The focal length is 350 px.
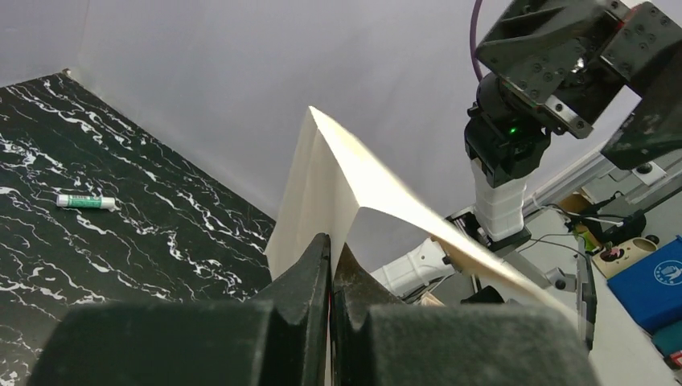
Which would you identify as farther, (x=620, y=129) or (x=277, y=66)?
(x=277, y=66)

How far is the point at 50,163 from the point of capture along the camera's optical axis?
1.995ft

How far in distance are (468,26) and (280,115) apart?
41.4cm

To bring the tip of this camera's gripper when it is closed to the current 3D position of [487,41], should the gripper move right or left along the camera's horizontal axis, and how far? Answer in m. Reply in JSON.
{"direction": "right", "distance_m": 0.103}

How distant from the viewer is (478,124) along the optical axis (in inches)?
15.13

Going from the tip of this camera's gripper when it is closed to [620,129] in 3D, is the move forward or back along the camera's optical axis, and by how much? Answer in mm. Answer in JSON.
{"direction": "forward", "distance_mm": 75}

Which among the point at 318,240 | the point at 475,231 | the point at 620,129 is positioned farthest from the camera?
the point at 475,231

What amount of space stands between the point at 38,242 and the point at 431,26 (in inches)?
29.18

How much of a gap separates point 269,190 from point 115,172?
0.338 metres

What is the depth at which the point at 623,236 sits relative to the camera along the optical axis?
2.549 m

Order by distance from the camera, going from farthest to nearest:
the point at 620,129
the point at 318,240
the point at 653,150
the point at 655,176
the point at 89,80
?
the point at 89,80 > the point at 655,176 > the point at 620,129 > the point at 653,150 > the point at 318,240

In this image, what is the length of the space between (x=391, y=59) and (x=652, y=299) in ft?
7.876

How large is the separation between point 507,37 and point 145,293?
23.80 inches

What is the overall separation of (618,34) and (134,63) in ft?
2.803

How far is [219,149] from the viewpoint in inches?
33.25

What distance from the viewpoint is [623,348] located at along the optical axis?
2.007 meters

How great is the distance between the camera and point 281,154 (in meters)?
0.826

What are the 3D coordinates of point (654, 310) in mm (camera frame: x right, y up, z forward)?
(1865, -663, 2006)

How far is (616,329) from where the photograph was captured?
209.5 cm

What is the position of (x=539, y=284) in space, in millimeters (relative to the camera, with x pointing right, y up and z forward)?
(531, -228, 895)

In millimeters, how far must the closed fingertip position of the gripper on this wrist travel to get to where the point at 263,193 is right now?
761

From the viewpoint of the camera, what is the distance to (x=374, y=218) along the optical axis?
0.909 m

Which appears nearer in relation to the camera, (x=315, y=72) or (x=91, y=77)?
(x=315, y=72)

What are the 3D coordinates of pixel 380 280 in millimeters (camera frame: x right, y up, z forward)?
(82, -148, 616)

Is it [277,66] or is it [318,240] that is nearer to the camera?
[318,240]

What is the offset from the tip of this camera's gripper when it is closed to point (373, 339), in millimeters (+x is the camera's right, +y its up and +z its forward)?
(6, 4, -115)

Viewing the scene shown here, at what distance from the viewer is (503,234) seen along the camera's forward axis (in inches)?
20.84
